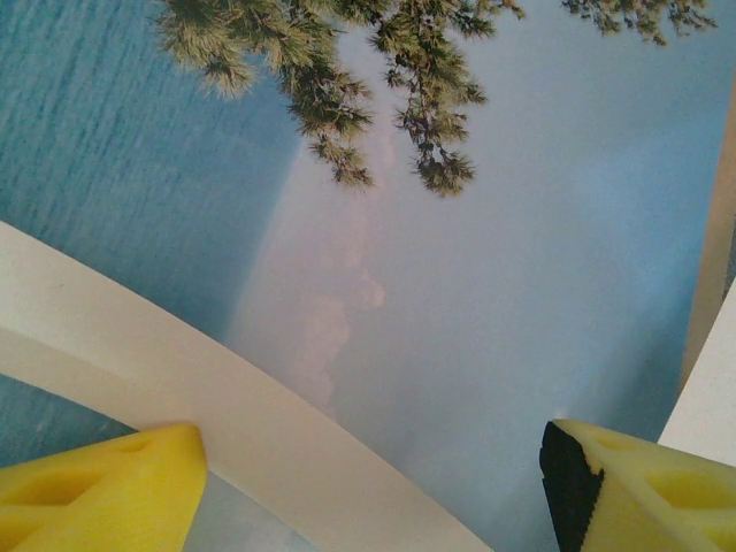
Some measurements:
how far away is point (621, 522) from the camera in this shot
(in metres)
0.064m
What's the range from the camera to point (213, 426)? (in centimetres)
9.7cm
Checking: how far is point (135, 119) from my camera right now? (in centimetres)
9.5cm
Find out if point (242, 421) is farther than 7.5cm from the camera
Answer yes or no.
yes
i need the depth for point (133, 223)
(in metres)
0.094m
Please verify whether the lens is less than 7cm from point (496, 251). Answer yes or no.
no
